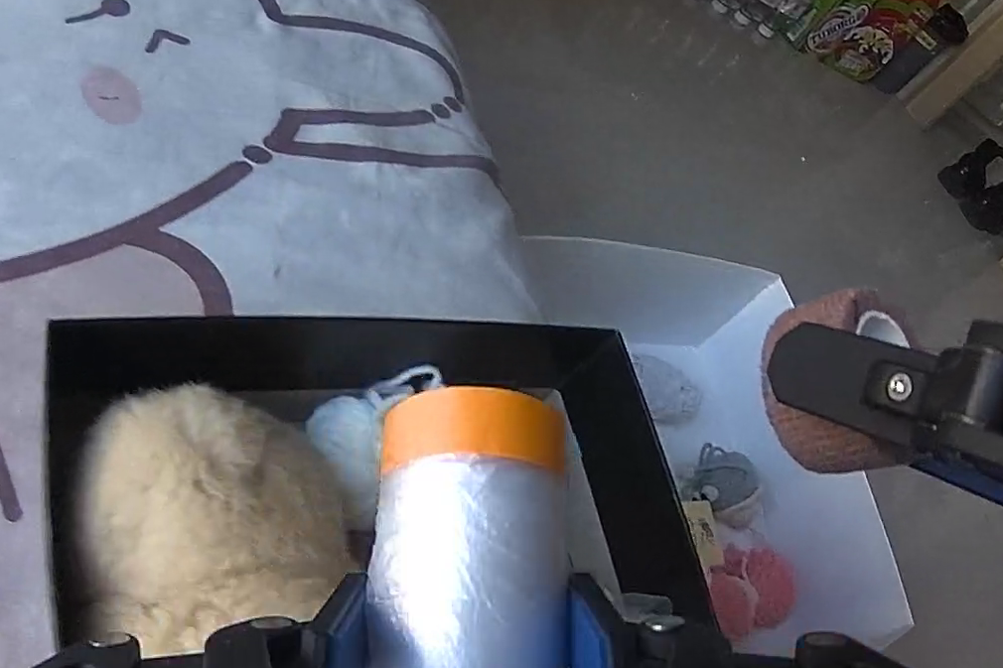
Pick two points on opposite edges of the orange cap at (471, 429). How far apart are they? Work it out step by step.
True span ≈ 3.8 cm
Opposite edges: (383, 430), (564, 429)
Apparent span = √((564 - 383)² + (430 - 429)²) = 181 px
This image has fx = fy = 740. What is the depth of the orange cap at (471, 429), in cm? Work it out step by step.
Distance = focal length · true span / apparent span = 740 · 3.8 / 181 = 15.5 cm
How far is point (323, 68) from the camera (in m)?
0.38
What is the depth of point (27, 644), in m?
0.20
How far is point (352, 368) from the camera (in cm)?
25.0
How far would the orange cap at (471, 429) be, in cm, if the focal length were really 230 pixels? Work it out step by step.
Distance = focal length · true span / apparent span = 230 · 3.8 / 181 = 4.8 cm
